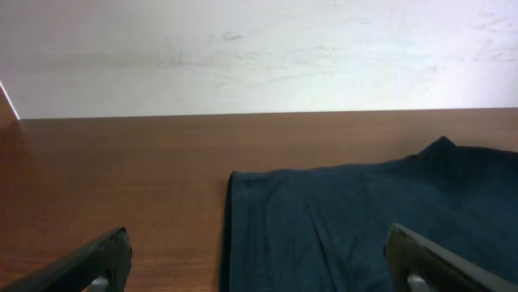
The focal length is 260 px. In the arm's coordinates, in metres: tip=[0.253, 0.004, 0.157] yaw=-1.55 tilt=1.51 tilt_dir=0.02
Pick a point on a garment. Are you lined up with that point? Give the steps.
Garment: pixel (365, 219)
Spot straight below the gripper: below the image
Gap right in the image: about 0.132 m
Gap up in the image: about 0.176 m
Image right, in the arm's axes = (cos(yaw), sin(yaw)) = (cos(-1.55), sin(-1.55)) = (0.021, -1.000)
Image up, in the arm's axes = (-sin(yaw), cos(yaw)) = (1.000, 0.021)
Move = gap right * image right + gap up * image up = 0.132 * (0.021, -1.000) + 0.176 * (1.000, 0.021) = (0.179, -0.128) m
New position = tip + move = (0.253, 0.004) + (0.179, -0.128) = (0.432, -0.124) m
Length of the move = sqrt(0.179^2 + (-0.128)^2) = 0.220 m
Lined up (within 0.02 m)? 0.220 >= 0.02, so no
